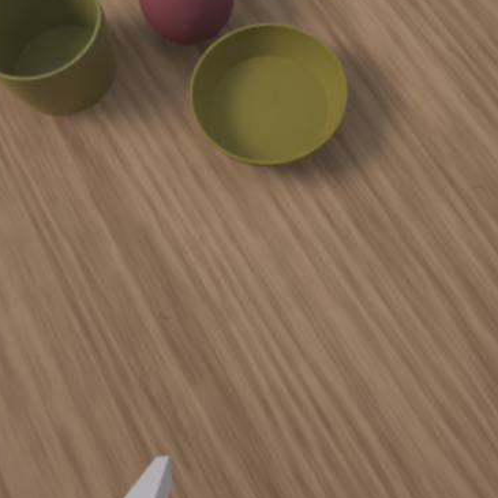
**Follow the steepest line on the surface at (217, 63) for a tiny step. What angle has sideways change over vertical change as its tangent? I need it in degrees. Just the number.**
25

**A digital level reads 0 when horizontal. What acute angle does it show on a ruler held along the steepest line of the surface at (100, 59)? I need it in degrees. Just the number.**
86

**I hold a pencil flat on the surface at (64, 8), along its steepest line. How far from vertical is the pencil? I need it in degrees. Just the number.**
8

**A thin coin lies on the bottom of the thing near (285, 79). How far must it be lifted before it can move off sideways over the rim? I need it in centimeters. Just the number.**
2.0

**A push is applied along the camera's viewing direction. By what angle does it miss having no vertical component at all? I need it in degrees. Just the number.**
75

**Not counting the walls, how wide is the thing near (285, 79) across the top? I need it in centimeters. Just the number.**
8.6

